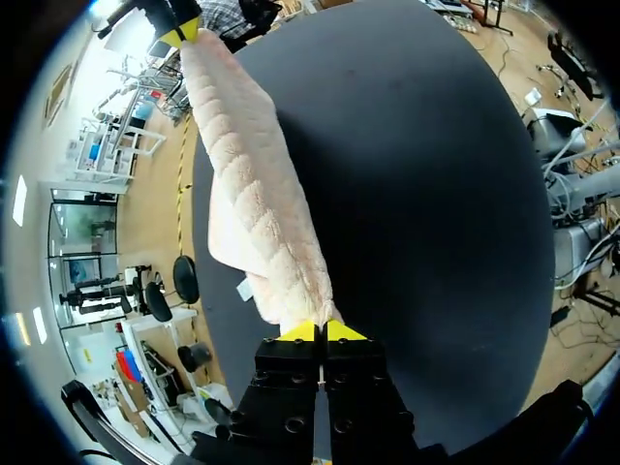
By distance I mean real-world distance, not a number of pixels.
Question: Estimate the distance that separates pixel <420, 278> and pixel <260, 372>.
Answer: 22.7 cm.

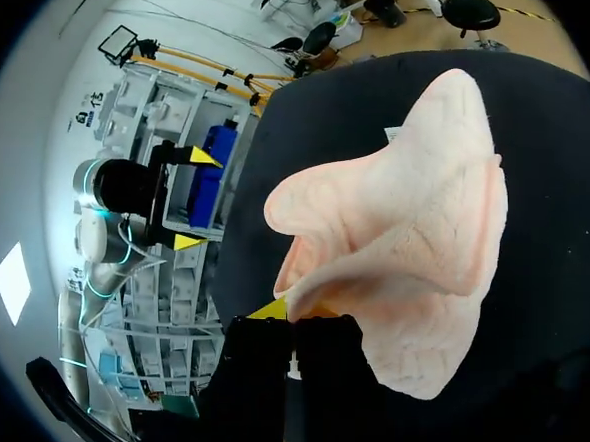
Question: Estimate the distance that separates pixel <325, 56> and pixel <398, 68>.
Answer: 187.4 cm.

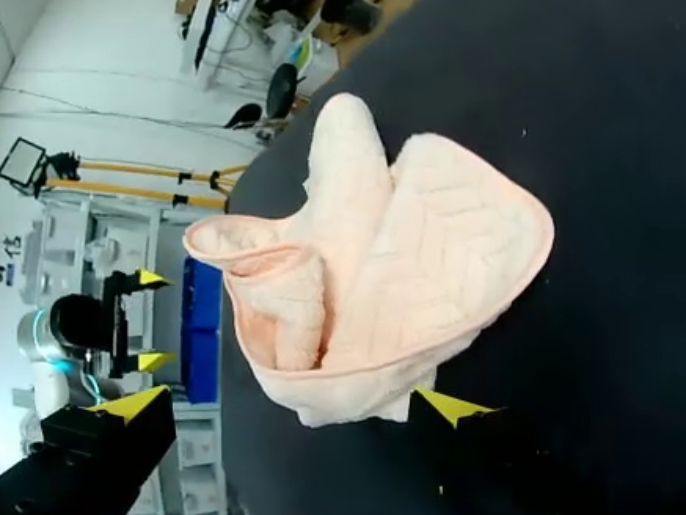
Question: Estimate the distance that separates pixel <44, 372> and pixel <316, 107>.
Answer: 57.6 cm.

